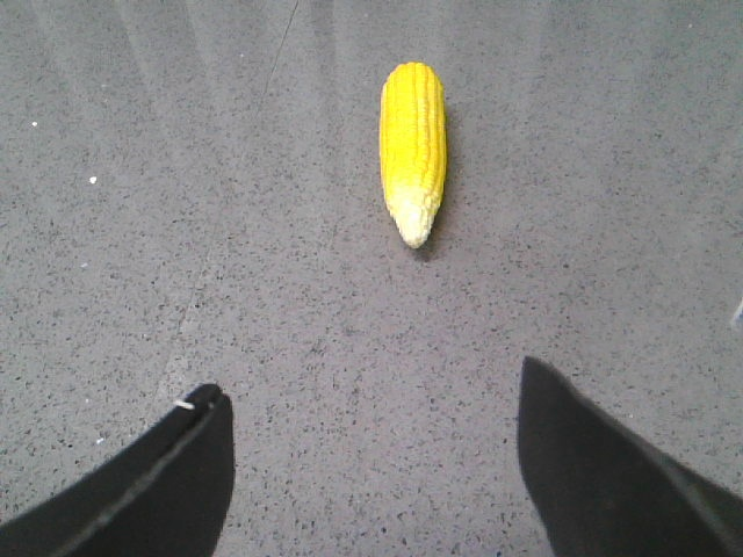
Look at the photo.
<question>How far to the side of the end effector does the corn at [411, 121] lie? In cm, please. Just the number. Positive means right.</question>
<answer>2.6</answer>
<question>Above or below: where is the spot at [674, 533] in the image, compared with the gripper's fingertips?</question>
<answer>below</answer>
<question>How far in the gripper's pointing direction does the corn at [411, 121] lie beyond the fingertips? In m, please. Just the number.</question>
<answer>0.317</answer>
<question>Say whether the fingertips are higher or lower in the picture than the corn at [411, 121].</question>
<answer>lower</answer>
